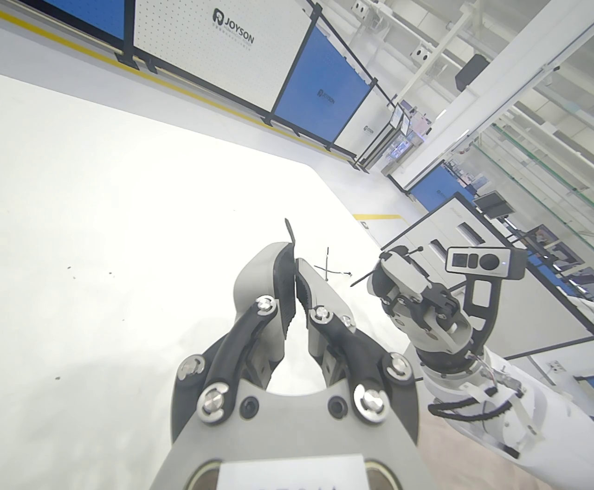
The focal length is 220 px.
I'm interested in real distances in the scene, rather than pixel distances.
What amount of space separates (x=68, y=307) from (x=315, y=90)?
2.73 metres

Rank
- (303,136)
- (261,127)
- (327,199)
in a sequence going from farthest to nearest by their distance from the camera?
(303,136), (261,127), (327,199)

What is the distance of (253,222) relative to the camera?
36.9 centimetres

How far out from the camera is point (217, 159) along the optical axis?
41.6 centimetres

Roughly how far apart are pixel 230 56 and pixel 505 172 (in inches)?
175.91

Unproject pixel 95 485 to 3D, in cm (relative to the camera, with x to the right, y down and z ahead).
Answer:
(-12.7, 14.4, 12.4)

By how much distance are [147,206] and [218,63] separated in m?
2.08

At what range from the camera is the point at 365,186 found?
9.307 ft

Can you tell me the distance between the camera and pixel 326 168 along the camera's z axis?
242.2cm

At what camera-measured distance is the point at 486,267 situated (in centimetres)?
22.9

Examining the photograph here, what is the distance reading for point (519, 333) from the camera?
2.412 feet

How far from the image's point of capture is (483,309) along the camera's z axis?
0.768ft

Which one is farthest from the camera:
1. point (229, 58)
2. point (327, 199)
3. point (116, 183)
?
point (229, 58)

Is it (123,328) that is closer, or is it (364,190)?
(123,328)

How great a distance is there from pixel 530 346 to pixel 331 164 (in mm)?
2429

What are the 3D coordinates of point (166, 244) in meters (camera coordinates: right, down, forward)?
(-0.154, -0.017, 0.250)

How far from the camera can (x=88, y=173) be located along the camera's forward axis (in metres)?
0.24

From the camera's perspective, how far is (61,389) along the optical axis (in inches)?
5.54

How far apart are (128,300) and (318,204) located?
0.46 m

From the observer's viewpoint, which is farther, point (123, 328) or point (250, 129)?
point (250, 129)

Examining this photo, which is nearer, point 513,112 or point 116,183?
point 116,183

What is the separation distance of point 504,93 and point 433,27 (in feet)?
6.26

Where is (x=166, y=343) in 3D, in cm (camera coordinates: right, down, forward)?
(-11.9, 7.9, 19.4)
